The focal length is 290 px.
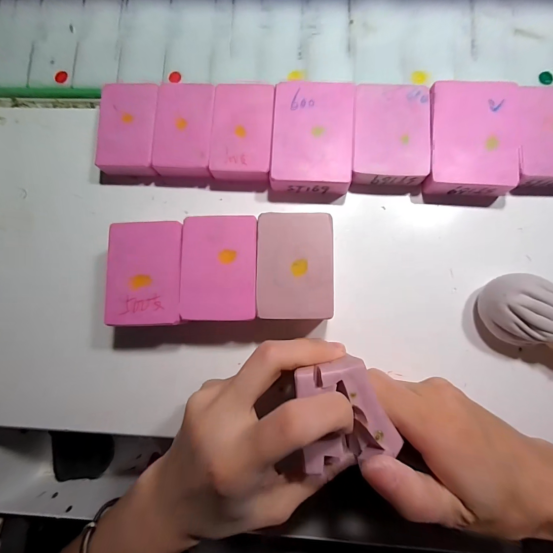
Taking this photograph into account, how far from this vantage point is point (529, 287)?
0.594ft

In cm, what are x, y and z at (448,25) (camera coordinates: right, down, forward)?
(13.4, -19.6, 22.3)

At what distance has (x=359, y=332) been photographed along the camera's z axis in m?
0.213

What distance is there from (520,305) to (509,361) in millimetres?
50

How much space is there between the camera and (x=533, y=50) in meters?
0.219

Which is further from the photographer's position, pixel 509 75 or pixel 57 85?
pixel 57 85

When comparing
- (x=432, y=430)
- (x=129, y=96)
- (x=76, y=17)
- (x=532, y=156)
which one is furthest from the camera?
(x=76, y=17)

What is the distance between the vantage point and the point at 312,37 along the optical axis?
0.232 metres

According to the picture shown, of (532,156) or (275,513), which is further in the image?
(532,156)

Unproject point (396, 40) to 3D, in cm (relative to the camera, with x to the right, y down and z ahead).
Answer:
(9.5, -18.7, 22.7)

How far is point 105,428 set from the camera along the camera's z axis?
353 millimetres

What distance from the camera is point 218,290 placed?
19.1 cm

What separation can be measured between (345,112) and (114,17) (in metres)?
0.214

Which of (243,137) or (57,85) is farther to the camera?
(57,85)

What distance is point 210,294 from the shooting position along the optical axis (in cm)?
19.1

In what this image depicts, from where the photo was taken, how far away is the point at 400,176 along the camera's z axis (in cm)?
20.7

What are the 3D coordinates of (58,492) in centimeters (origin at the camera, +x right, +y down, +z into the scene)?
(-20.5, 20.3, 28.4)

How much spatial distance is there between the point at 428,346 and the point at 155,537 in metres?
0.198

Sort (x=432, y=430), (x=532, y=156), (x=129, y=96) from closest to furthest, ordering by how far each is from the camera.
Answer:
1. (x=432, y=430)
2. (x=532, y=156)
3. (x=129, y=96)

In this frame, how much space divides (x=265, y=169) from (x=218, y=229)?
0.058m

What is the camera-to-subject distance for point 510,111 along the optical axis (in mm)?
200

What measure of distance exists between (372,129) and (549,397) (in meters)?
0.222

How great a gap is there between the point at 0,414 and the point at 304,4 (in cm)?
44.3
